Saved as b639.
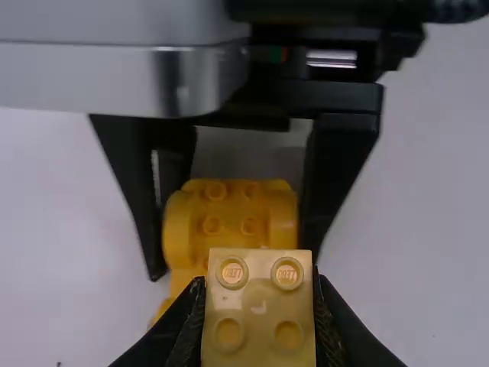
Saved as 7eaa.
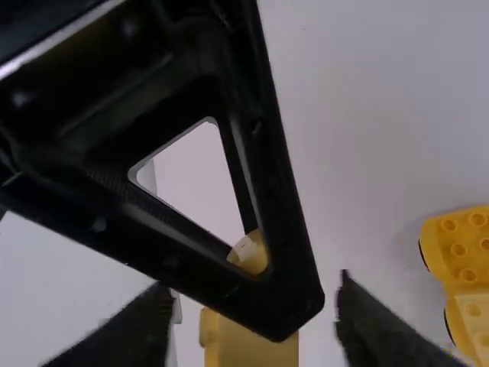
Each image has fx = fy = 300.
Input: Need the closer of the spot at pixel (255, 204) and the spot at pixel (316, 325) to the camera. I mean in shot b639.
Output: The spot at pixel (316, 325)
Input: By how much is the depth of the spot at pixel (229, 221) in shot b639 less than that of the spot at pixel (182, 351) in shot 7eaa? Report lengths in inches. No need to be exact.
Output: 13in
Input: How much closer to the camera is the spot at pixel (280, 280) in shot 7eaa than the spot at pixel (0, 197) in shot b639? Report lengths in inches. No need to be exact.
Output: 4in
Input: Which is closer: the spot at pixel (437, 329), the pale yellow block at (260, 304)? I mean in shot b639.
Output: The pale yellow block at (260, 304)
